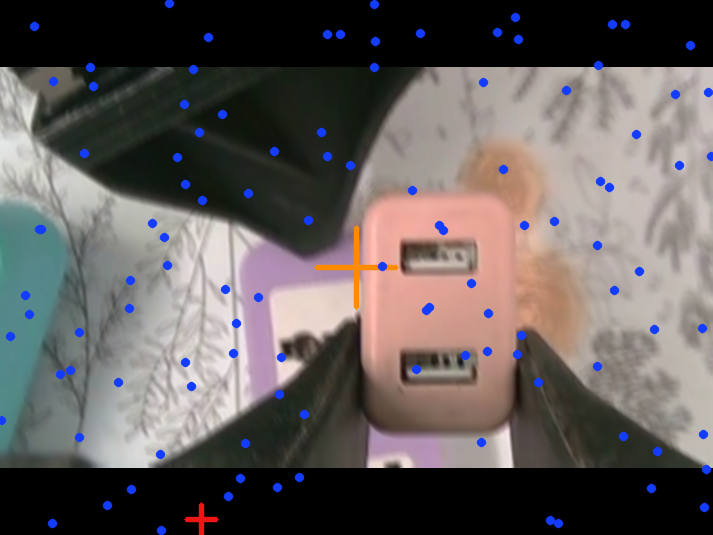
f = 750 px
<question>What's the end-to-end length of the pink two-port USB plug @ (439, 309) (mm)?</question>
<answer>40mm</answer>
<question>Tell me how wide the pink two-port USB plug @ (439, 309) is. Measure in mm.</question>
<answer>26mm</answer>
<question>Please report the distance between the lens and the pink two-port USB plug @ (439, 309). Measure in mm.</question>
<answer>122mm</answer>
